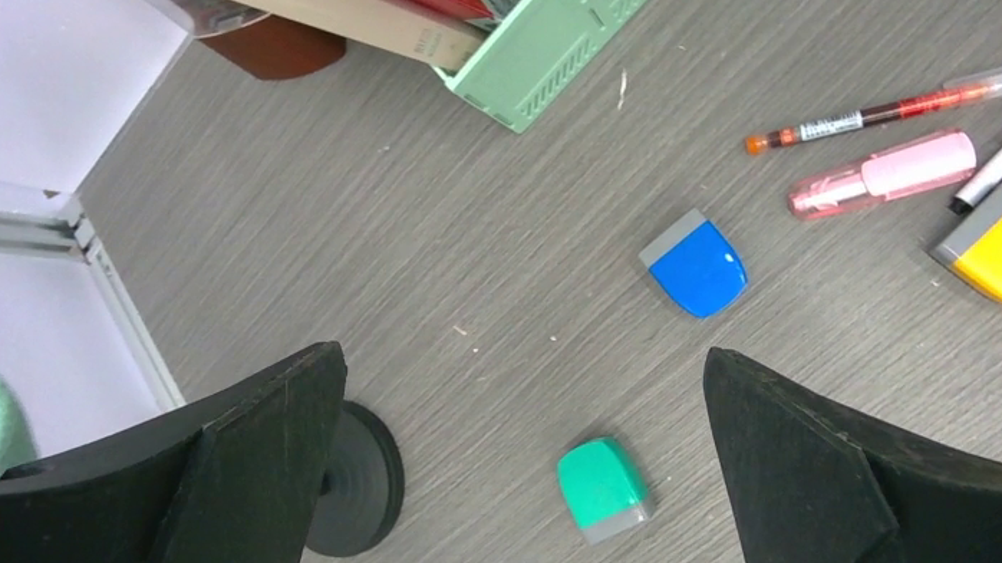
If the blue eraser at (691,257) were slid straight toward the black disc, would it move right or left across the image?

Left.

If you numbered the blue eraser at (691,257) and the black disc from right to left, which would get number 1: the blue eraser at (691,257) or the black disc?

The blue eraser.

Suppose the image is rotated 180 degrees. Which of the blue eraser at (691,257) or the black disc would end up nearer the top edge?

The black disc.

